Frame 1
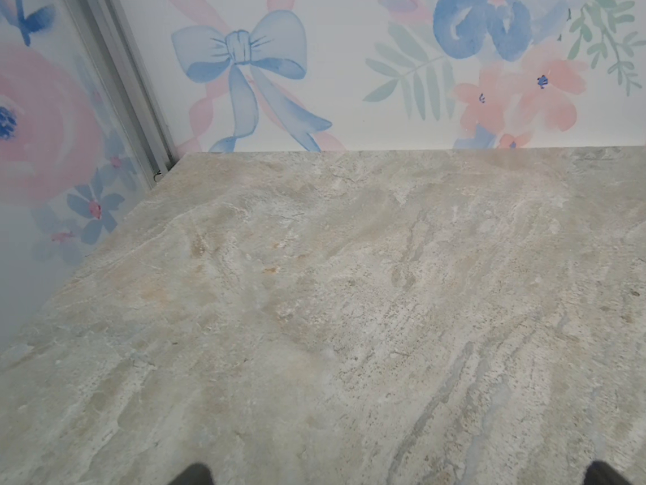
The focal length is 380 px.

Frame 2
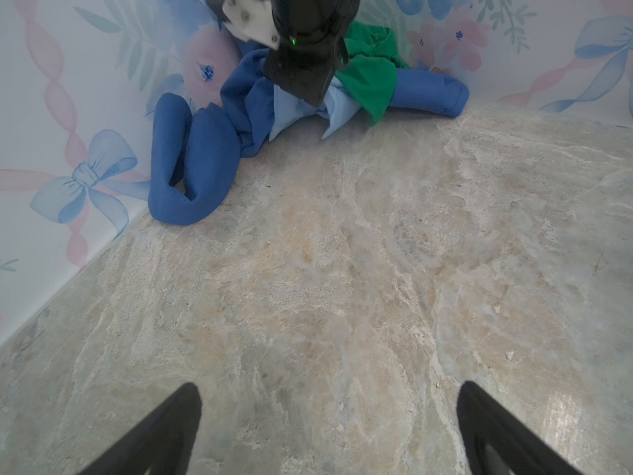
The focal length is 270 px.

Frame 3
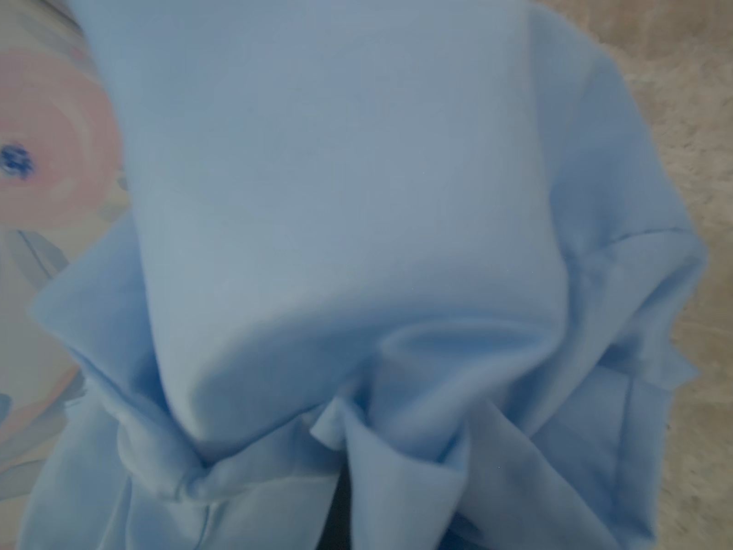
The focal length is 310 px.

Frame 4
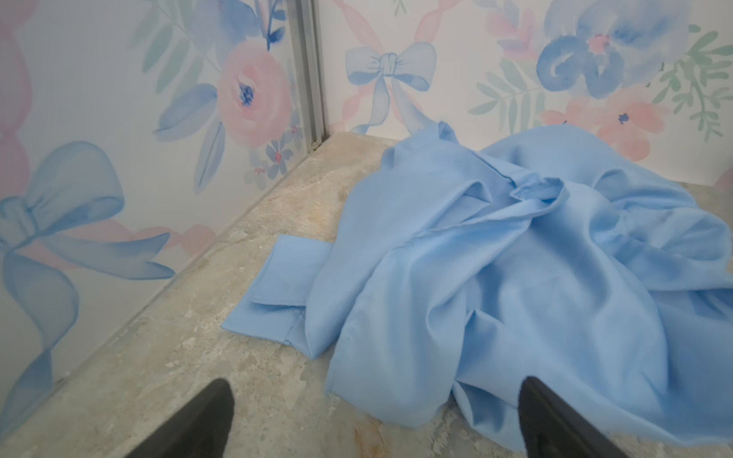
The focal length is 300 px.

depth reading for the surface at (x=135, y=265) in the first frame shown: 0.323 meters
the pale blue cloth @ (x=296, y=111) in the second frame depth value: 0.417 meters
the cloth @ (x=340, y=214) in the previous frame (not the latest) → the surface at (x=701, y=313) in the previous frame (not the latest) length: 0.139 meters
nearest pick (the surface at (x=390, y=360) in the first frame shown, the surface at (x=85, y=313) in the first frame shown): the surface at (x=390, y=360) in the first frame shown
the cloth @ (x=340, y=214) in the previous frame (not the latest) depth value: 0.063 meters
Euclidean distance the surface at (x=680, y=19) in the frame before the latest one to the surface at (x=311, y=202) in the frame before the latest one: 0.183 meters
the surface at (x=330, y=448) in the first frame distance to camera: 0.185 meters
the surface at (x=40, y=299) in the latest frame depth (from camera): 0.221 meters
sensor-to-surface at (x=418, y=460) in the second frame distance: 0.215 meters
